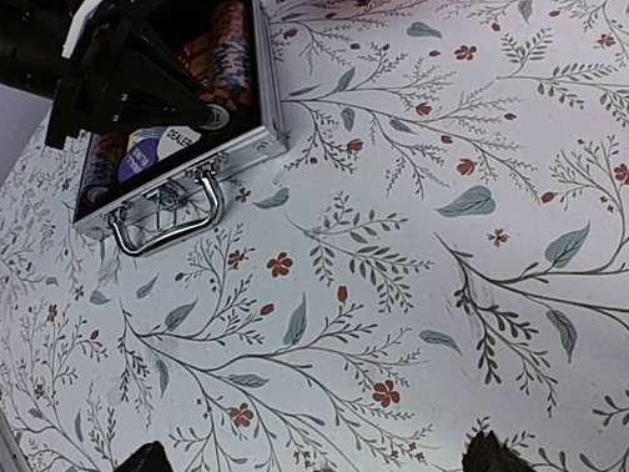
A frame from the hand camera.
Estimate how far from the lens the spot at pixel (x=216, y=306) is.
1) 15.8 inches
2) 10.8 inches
2
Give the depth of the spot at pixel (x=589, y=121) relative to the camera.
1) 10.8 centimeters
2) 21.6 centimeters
2
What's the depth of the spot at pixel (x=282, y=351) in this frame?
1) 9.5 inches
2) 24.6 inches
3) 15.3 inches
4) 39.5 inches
1
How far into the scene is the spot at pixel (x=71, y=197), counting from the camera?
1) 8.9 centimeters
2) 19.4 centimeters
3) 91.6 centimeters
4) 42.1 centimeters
4
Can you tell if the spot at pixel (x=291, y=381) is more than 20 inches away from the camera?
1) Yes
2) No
2
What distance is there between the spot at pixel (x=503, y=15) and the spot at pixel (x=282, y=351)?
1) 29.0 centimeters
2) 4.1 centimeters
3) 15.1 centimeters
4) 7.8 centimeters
1
